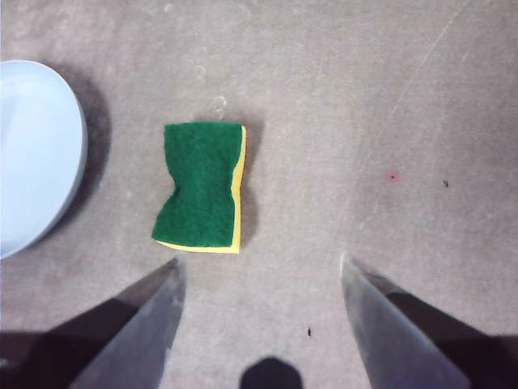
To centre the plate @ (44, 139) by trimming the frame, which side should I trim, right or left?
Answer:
Right.
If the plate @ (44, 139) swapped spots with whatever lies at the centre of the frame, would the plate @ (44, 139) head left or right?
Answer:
Right.
